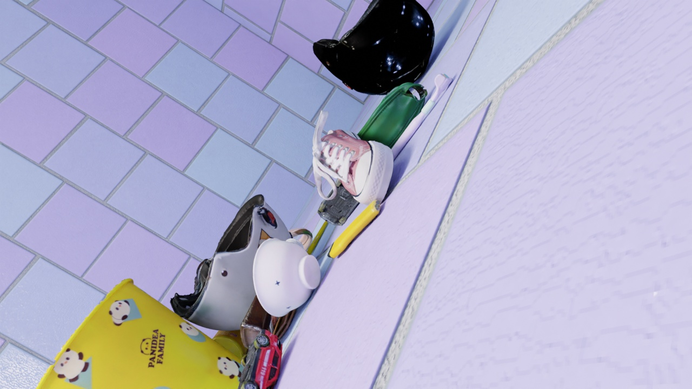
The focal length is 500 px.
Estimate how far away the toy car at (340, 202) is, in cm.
85.2
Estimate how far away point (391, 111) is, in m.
0.788
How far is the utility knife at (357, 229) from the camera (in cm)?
67.0
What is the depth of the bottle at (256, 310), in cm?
79.5
